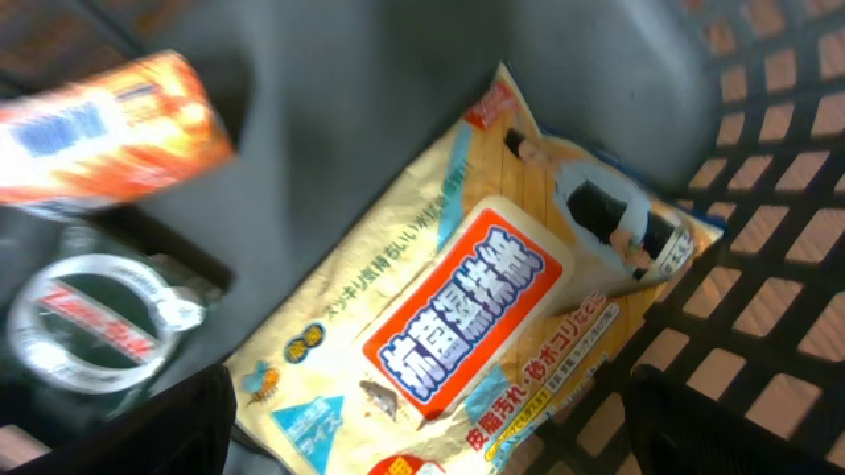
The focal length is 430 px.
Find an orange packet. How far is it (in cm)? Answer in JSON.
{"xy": [107, 126], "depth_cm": 13.6}
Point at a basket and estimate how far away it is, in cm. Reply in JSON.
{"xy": [779, 264], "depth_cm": 16.6}
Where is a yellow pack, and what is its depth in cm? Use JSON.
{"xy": [461, 317], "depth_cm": 18.1}
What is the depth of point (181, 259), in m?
0.192
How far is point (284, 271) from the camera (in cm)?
20.2
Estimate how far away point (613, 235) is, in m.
0.179
